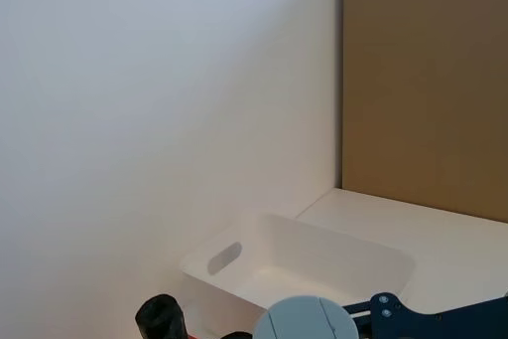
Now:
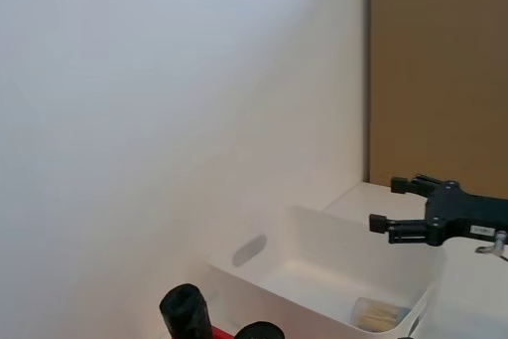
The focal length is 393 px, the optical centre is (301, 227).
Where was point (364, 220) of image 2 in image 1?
[337, 226]
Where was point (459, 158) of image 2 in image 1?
[428, 166]
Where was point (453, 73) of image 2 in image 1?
[422, 84]
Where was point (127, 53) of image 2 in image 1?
[100, 62]
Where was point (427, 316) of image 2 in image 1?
hidden
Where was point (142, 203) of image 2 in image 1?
[115, 212]
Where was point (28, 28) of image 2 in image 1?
out of view
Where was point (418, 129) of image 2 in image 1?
[388, 138]
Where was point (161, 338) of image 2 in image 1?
out of view
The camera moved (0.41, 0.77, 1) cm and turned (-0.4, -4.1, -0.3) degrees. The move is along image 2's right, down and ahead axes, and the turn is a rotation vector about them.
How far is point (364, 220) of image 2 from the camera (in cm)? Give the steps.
Match in image 1: (337, 226)
Lens distortion: small
Corrected for the turn = (337, 226) rotated by (0.4, 4.1, 0.3) degrees = (366, 223)
Disparity in y = 223 - 220 = 3 px, too small to triangulate
Depth by eye ≈ 82.8 cm
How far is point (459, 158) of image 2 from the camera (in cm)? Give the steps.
Match in image 1: (428, 166)
Lens distortion: small
Corrected for the turn = (428, 166) rotated by (0.4, 4.1, 0.3) degrees = (460, 162)
Disparity in y = 162 - 158 = 4 px, too small to triangulate
Depth by eye ≈ 83.4 cm
